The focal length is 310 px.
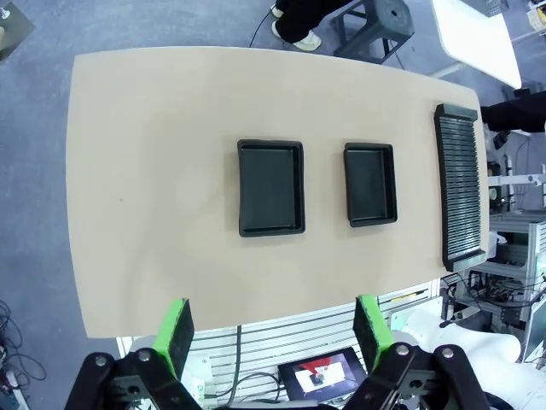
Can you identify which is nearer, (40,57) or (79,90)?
(79,90)

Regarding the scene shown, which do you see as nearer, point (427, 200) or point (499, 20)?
point (427, 200)

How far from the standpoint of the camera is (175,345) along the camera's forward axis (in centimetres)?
11.5

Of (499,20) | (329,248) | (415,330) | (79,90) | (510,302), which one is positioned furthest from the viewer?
(510,302)

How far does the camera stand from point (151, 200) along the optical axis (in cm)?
56.7

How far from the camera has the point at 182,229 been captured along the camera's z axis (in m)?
0.588

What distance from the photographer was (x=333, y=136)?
2.235 ft

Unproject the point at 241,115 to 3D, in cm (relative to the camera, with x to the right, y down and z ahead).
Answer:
(-6.6, -19.3, 61.5)

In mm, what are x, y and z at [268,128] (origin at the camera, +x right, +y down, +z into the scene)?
(-10, -170, 634)

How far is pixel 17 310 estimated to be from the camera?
3.768 ft

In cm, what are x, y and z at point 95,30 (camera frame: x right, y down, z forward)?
(-92.3, -93.1, 121.8)

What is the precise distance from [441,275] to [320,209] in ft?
1.517

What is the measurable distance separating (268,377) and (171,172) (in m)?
0.627

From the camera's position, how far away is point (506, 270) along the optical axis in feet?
4.839

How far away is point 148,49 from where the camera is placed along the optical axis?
550mm

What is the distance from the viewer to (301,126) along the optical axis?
0.657m

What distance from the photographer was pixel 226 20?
144.7 cm

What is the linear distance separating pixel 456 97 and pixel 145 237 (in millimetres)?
969

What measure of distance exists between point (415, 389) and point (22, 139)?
1736mm

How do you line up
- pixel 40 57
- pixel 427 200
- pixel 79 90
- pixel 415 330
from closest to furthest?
pixel 79 90 < pixel 427 200 < pixel 415 330 < pixel 40 57

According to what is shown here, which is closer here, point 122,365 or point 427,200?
point 122,365

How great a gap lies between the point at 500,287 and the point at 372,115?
1805mm

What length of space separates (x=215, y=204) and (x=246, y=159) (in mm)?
112
